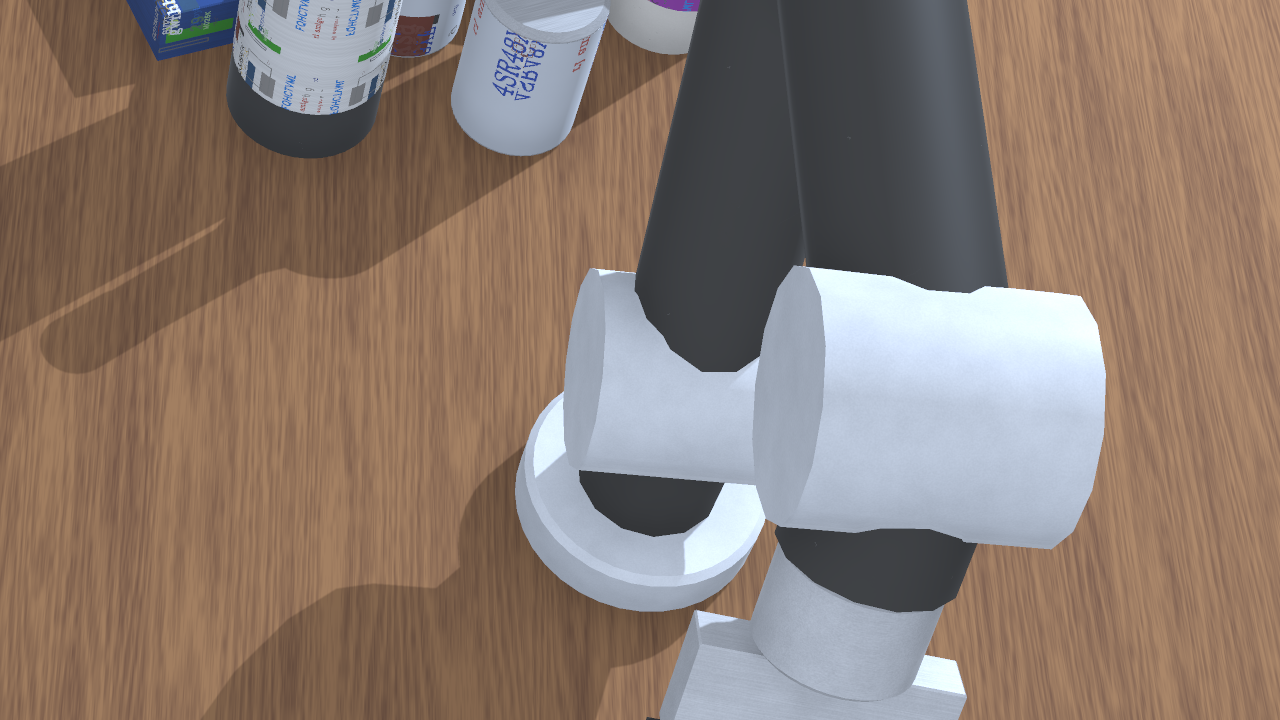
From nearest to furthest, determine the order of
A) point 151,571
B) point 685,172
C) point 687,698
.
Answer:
point 687,698
point 685,172
point 151,571

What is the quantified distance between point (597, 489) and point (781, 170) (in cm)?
23.5

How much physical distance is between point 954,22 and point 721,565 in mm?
403

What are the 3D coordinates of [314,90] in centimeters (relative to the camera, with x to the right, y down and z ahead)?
(-18.0, -14.9, 145.1)

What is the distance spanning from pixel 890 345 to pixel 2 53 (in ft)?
2.34

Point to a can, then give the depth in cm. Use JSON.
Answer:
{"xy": [525, 71], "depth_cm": 147.0}

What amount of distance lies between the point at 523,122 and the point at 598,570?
29.2 cm

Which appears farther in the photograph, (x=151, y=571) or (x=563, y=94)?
(x=563, y=94)

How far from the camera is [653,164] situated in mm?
1557

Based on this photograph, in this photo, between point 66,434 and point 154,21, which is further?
point 154,21

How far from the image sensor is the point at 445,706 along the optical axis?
4.352 ft

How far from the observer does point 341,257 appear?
1.47 meters

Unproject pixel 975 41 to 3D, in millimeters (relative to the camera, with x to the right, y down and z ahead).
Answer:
(214, -203, 1674)

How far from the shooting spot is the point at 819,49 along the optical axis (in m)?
1.05

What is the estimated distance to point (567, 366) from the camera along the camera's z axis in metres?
1.35

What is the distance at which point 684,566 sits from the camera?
53.68 inches

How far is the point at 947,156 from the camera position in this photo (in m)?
1.03

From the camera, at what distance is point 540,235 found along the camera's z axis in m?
1.51
